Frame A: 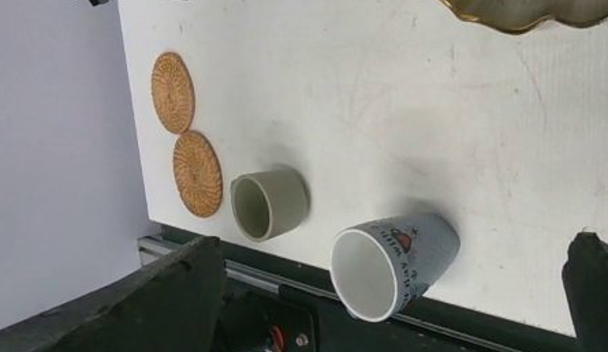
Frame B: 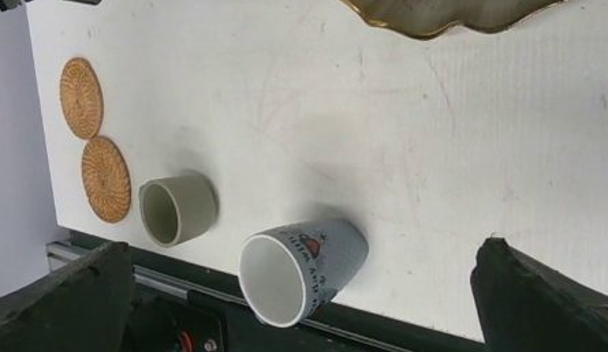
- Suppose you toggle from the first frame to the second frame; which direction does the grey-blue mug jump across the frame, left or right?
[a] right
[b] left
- b
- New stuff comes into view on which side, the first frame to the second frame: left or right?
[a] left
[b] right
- b
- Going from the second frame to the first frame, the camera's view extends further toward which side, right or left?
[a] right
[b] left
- b
